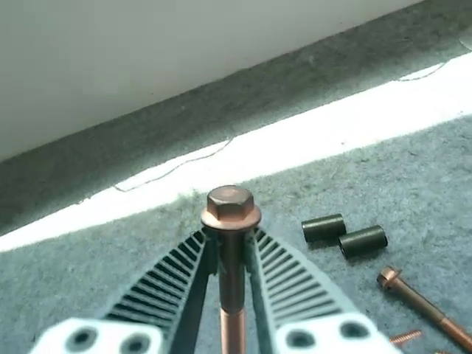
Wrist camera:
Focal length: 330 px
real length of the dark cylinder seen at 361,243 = 3.5 centimetres.
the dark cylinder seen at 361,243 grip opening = 1.8 centimetres.
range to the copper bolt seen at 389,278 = 24.0 centimetres.
